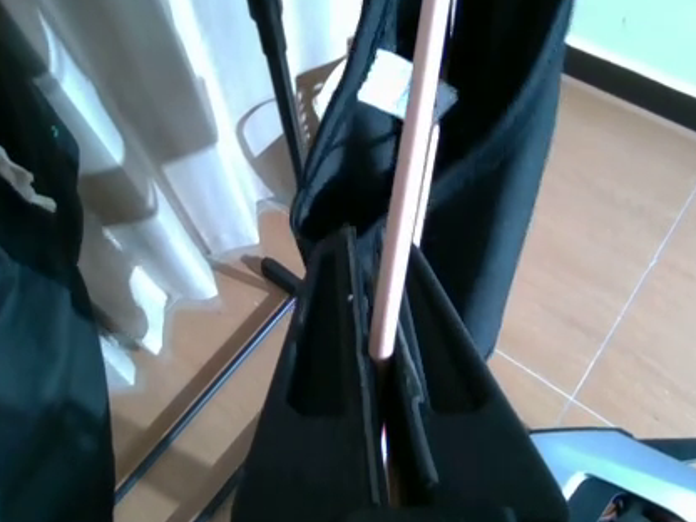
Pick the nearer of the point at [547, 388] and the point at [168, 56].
point at [168, 56]
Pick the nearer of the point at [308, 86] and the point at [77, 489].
point at [77, 489]
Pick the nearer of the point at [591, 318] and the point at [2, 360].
point at [2, 360]
